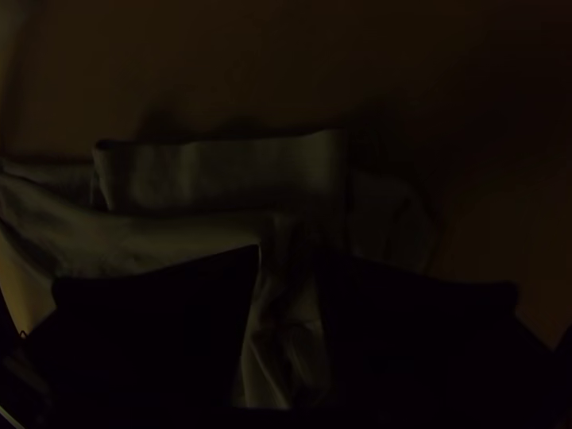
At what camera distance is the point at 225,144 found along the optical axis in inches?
4.43

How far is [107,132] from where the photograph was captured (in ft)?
0.557

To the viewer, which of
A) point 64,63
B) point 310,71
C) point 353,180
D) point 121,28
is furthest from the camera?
point 64,63

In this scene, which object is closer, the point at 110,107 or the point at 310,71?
the point at 310,71

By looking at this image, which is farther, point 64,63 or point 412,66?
point 64,63

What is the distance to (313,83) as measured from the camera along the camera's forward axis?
0.424 feet

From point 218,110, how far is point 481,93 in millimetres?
150

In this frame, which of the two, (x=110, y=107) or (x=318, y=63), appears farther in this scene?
(x=110, y=107)

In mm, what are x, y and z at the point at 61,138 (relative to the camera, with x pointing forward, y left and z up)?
(189, 217, 65)

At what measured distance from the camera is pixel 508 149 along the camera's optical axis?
0.111 m

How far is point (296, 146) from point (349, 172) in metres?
0.024

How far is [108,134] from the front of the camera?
0.170m

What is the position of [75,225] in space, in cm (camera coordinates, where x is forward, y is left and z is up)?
(15.0, 14.7, -1.3)

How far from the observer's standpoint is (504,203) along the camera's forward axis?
0.119 metres

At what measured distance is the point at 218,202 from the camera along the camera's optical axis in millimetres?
120

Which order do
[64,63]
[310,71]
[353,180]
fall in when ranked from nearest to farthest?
[353,180] < [310,71] < [64,63]

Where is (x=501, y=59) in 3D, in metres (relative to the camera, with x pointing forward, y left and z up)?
(0.099, -0.124, 0.083)

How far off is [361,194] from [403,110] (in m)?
0.055

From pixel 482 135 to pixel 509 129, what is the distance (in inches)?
0.79

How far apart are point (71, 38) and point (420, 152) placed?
31.9 centimetres

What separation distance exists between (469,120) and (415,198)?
0.174 feet

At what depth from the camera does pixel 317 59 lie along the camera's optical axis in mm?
126

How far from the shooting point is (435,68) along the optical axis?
11.2 centimetres
